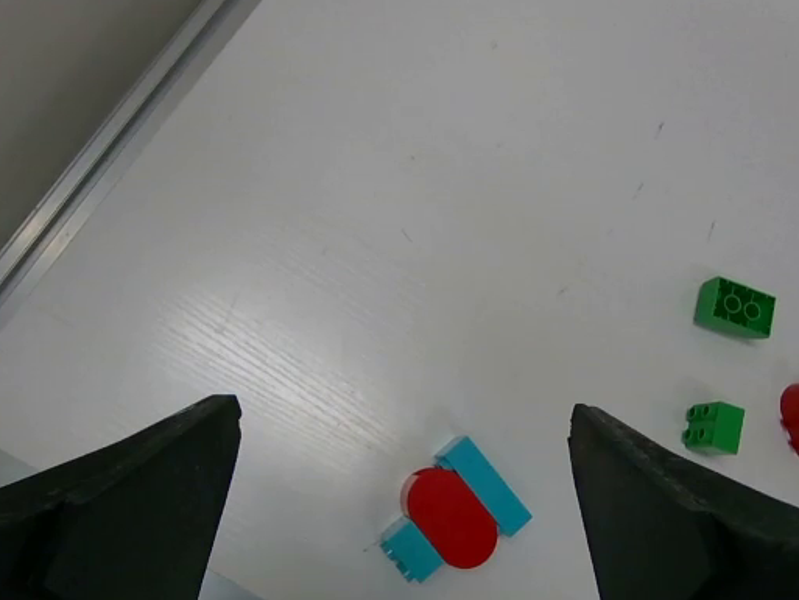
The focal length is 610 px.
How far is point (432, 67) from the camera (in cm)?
44.2
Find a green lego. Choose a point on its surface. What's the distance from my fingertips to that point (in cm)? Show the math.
Where the fingertips would meet: pixel (400, 415), depth ≈ 14.9 cm
Green lego: pixel (731, 309), depth ≈ 43.4 cm
Ahead = object depth - fingertip depth = 43.4 - 14.9 = 28.5 cm
Right of the fingertips ≈ 22.5 cm
Down from the fingertips ≈ -4.3 cm
Distance = sqrt(ahead^2 + right^2 + down^2) = sqrt(28.5^2 + 22.5^2 + (-4.3)^2) = 36.6 cm
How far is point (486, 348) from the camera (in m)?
0.412
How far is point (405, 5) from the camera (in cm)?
44.8
